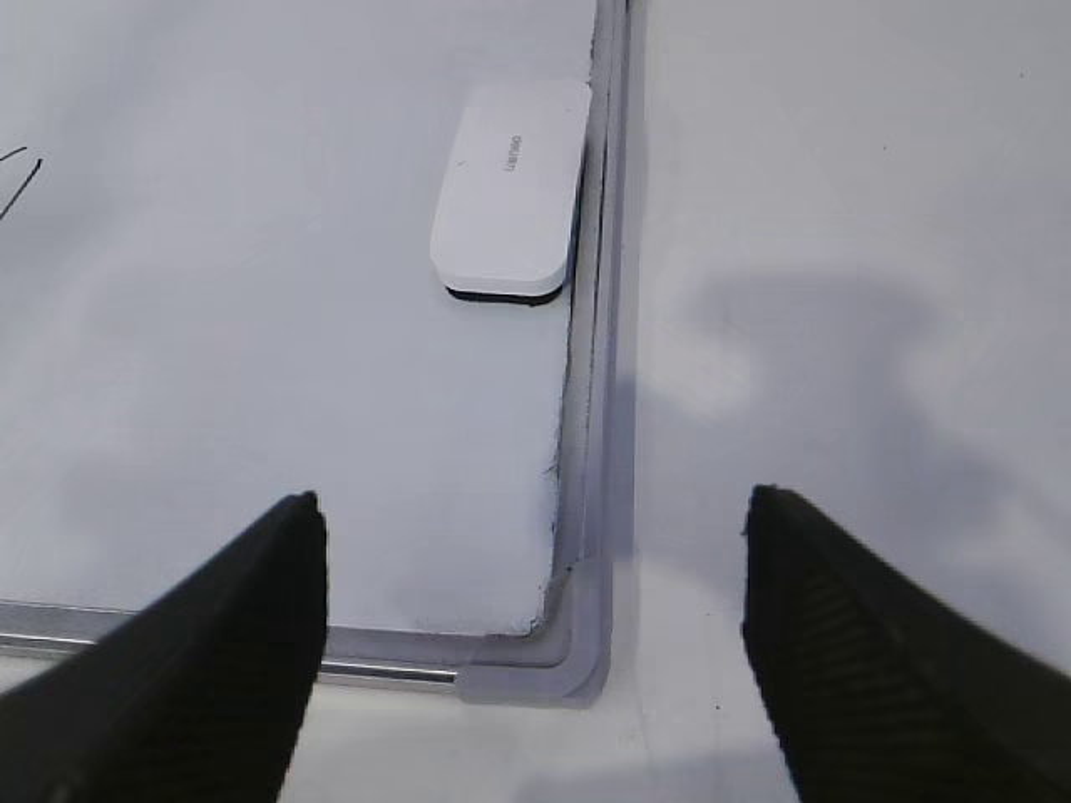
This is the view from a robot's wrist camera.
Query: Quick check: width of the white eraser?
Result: 6.2 cm
